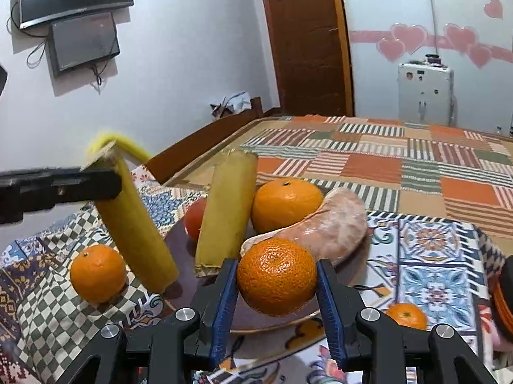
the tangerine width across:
3.5 cm.
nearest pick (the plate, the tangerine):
The tangerine.
